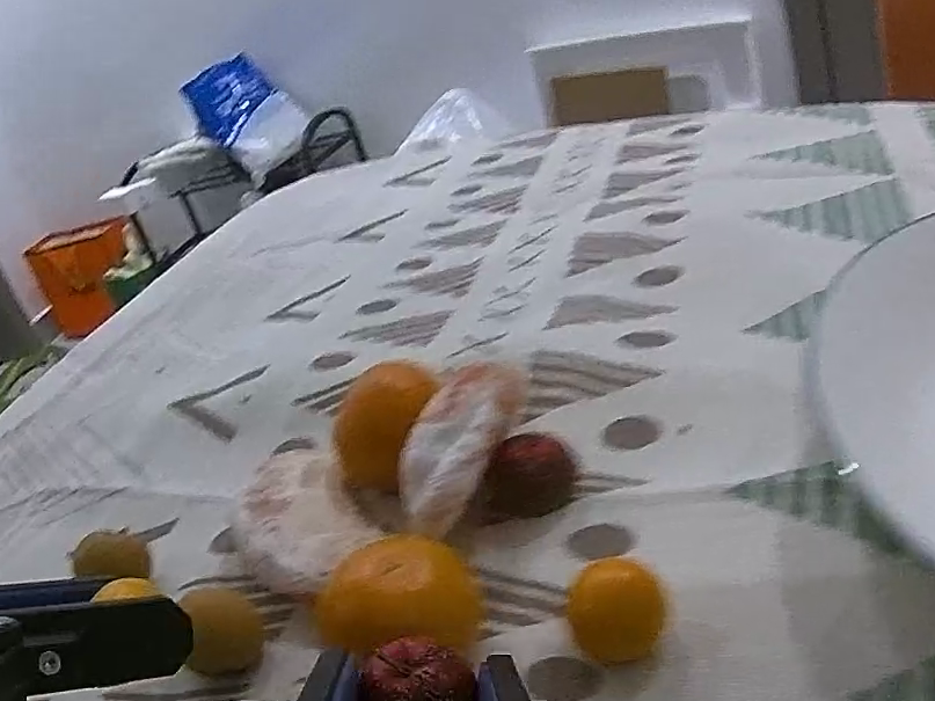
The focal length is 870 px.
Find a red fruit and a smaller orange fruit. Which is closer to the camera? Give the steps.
Red fruit: at (414, 684), depth: about 12.4 cm
Smaller orange fruit: at (614, 600), depth: about 19.1 cm
Comparison: 12.4 < 19.1
Answer: red fruit
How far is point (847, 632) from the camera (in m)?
0.18
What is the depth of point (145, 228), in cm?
210.7
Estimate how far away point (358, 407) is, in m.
0.26
